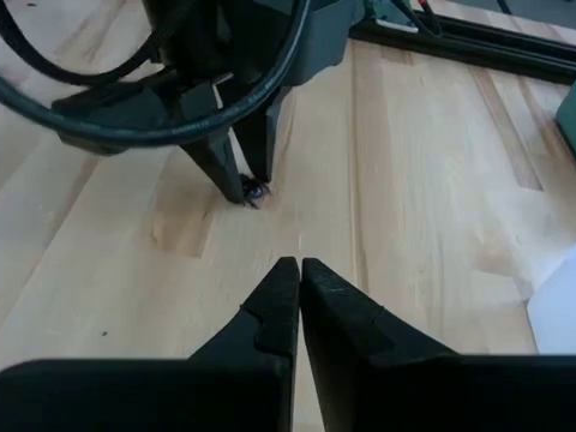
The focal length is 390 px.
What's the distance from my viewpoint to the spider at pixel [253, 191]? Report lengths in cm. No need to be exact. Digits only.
27
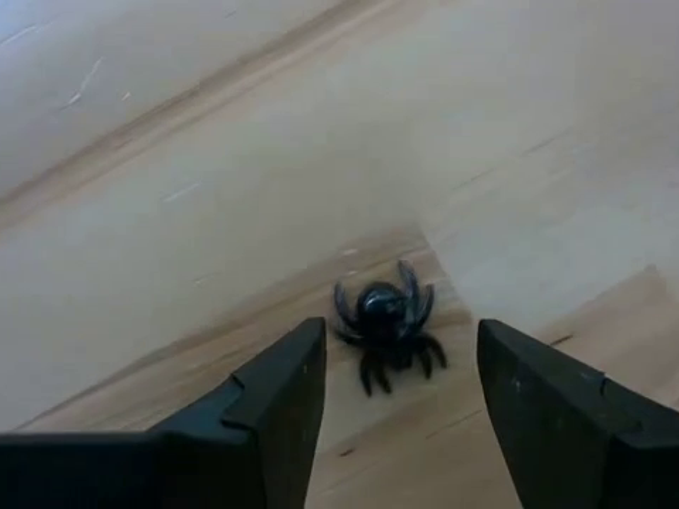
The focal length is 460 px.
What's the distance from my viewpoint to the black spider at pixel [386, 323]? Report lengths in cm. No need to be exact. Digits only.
12
